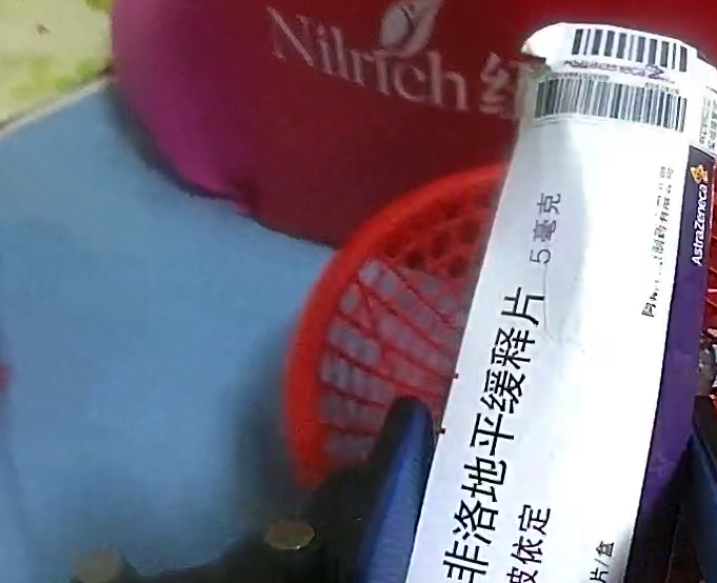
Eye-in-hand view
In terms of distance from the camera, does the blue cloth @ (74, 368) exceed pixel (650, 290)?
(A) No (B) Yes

B

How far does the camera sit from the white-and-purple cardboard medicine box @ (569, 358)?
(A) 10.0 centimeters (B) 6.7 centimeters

A

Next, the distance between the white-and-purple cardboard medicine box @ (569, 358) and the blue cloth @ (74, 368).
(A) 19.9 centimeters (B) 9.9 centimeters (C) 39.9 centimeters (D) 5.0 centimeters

C

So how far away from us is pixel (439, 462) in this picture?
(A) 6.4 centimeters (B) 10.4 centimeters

B

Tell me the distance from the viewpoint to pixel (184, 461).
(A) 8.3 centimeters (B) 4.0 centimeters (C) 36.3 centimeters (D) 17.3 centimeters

C

